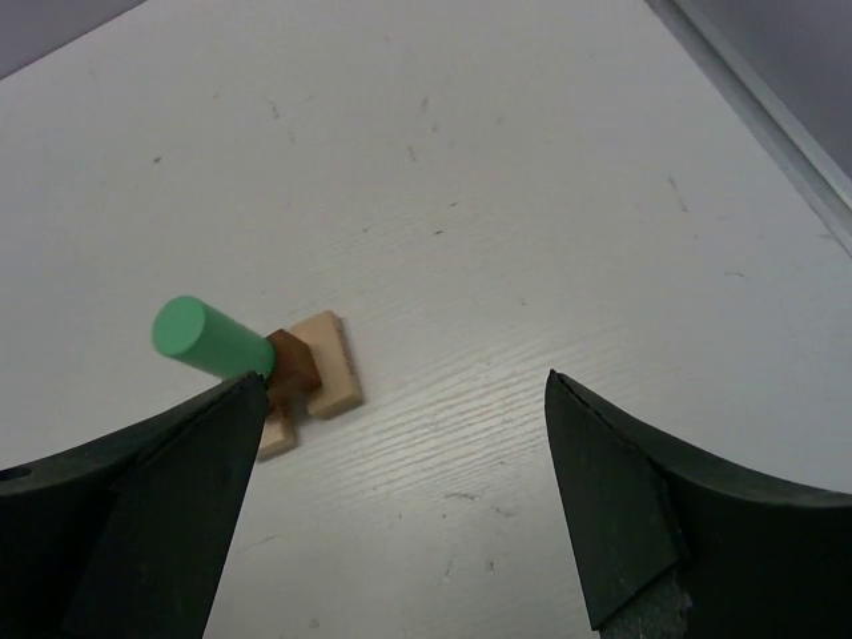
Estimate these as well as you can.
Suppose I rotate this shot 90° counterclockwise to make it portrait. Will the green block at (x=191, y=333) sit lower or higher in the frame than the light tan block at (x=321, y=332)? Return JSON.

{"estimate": "lower"}

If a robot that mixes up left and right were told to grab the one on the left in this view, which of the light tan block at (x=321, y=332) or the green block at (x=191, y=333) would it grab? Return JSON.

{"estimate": "the light tan block"}

